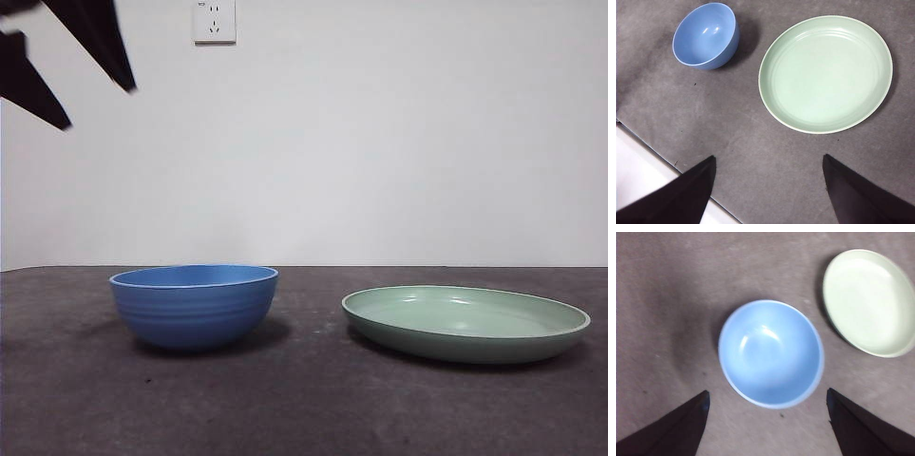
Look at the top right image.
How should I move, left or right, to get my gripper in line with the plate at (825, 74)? Right for the plate at (825, 74).
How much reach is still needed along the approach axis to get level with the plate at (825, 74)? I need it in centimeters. Something like 24.2 cm.
